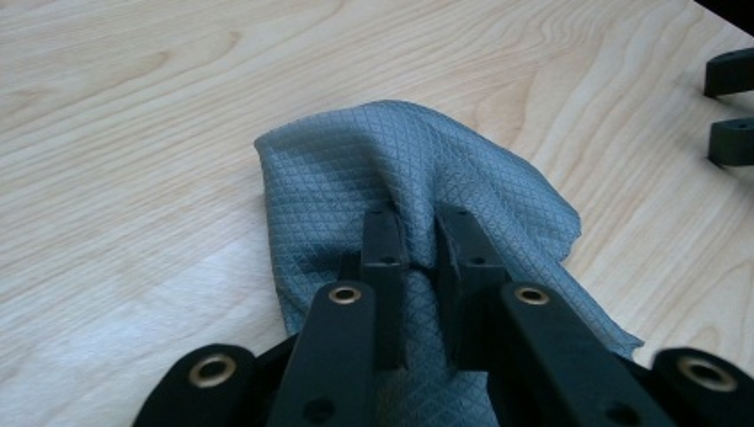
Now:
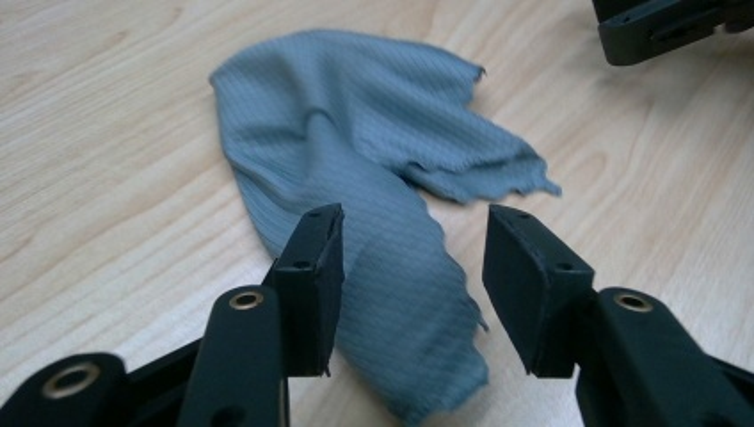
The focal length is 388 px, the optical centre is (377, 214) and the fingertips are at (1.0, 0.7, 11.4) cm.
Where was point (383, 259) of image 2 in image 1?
out of view
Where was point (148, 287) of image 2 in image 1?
out of view
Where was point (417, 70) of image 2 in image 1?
[519, 200]
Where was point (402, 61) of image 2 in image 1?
[504, 183]
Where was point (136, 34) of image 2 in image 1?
[181, 59]
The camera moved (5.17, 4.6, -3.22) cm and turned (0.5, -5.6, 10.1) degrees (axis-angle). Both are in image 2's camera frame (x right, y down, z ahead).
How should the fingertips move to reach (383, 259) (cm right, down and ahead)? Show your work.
Match in image 1: out of view, so can't triangulate
Depth ≈ 10.2 cm
Right of the camera = (x - centre x) × depth / focal length = (383 - 377) × 10.2 / 388 = 0.2 cm
Down from the camera = (y - centre y) × depth / focal length = (259 - 214) × 10.2 / 388 = 1.2 cm
From the fingertips = (right, down, depth) - fingertips = (0.2, 1.2, 10.2) - (1.0, 0.7, 11.4) = (-0.8, 0.5, -1.2) cm
Is that point where the fingertips would close? yes
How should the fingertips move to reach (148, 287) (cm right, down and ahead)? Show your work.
Match in image 1: out of view, so can't triangulate
Depth ≈ 13.0 cm
Right of the camera = (x - centre x) × depth / focal length = (148 - 377) × 13.0 / 388 = -7.7 cm
Down from the camera = (y - centre y) × depth / focal length = (287 - 214) × 13.0 / 388 = 2.4 cm
From the fingertips = (right, down, depth) - fingertips = (-7.7, 2.4, 13.0) - (1.0, 0.7, 11.4) = (-8.7, 1.7, 1.6) cm
Is that point where the fingertips would close? no
